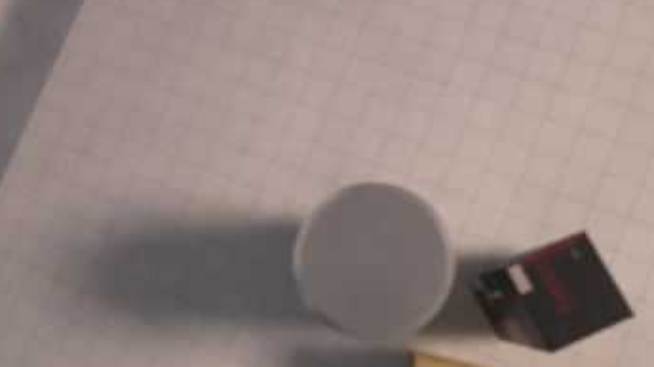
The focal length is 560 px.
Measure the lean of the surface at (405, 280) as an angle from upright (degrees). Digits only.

90

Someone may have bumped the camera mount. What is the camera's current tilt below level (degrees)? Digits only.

77

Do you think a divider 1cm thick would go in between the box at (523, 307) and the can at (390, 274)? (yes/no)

yes

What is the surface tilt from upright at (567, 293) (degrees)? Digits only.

90

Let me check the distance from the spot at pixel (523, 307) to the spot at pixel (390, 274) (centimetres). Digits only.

6

